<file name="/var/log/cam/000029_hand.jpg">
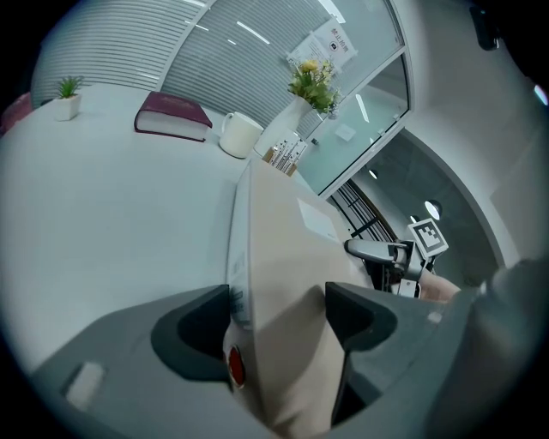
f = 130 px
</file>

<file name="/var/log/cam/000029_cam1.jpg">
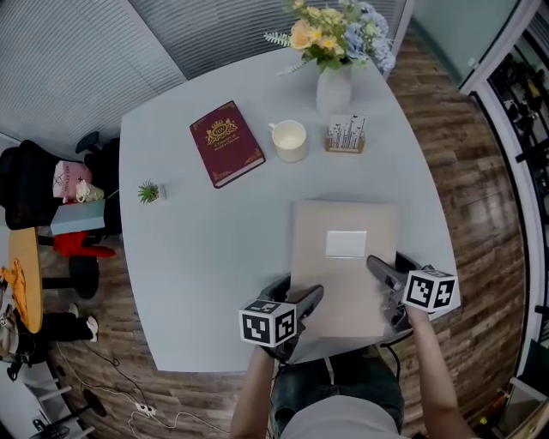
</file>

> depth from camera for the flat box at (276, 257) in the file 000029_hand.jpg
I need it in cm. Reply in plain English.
It's about 7.2 cm away.
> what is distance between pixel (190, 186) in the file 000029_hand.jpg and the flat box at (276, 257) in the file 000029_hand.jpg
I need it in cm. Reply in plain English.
That's roughly 15.8 cm.
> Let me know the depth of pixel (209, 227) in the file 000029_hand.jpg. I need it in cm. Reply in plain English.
About 13.9 cm.
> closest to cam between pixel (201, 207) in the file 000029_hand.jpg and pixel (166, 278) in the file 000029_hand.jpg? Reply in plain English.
Pixel (166, 278) in the file 000029_hand.jpg, by the look of it.
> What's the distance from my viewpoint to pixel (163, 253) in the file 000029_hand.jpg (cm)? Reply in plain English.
Estimated at 9.1 cm.
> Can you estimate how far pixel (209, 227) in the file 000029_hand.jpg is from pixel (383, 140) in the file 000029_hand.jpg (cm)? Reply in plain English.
Close to 204.3 cm.
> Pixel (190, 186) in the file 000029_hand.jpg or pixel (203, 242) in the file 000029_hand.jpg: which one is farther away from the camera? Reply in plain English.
Pixel (190, 186) in the file 000029_hand.jpg is more distant.
